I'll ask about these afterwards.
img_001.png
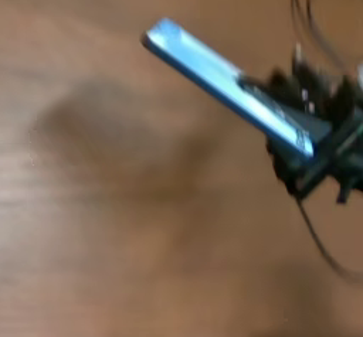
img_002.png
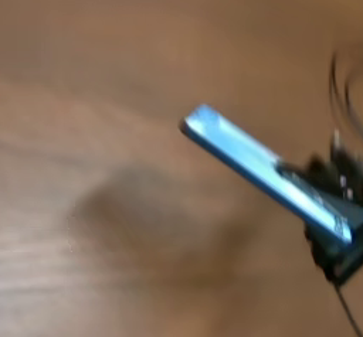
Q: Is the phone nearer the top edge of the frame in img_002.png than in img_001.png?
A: no
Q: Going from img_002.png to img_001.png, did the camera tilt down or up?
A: down
